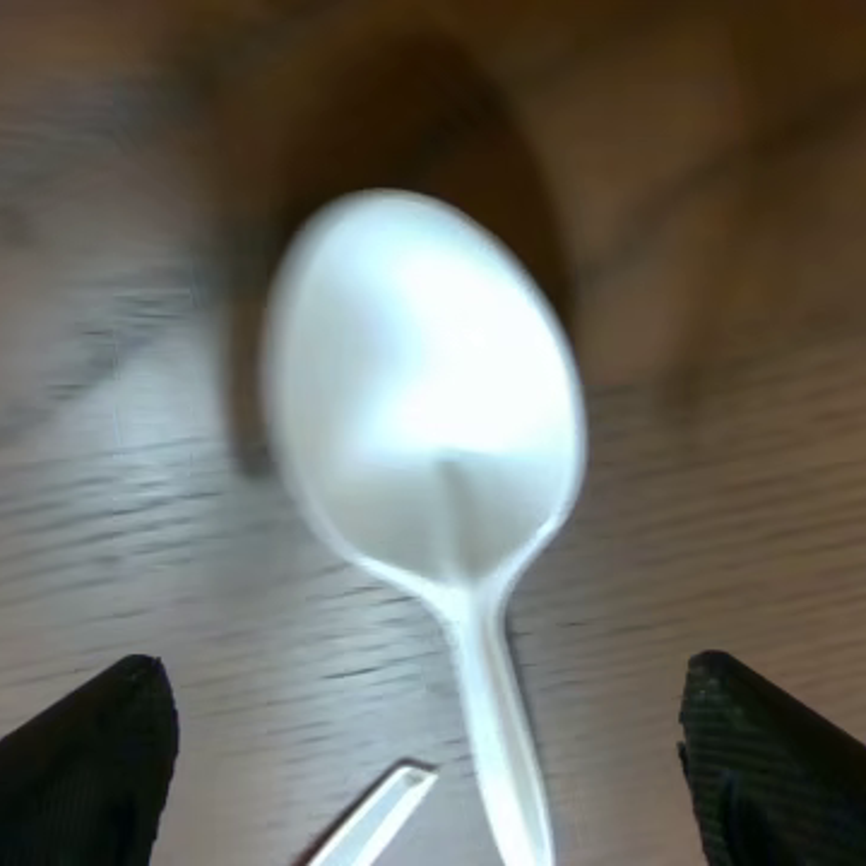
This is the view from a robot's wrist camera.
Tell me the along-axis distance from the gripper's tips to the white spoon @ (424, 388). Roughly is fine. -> 2 cm.
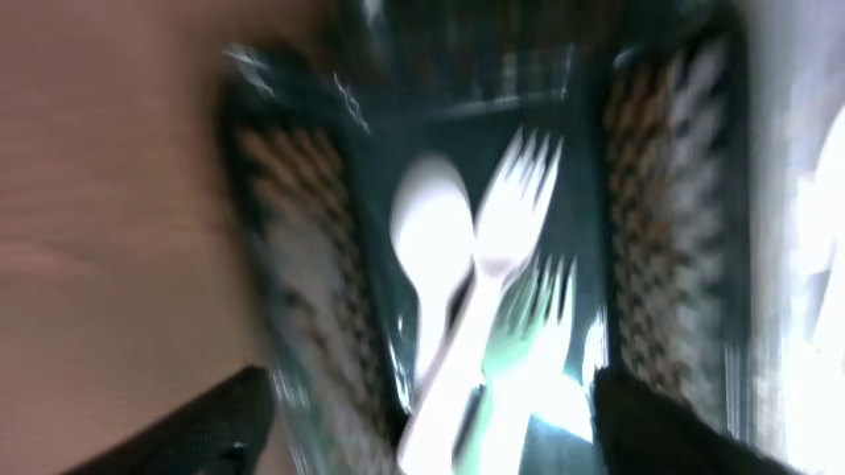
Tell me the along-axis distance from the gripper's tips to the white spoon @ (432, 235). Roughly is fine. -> 10 cm.
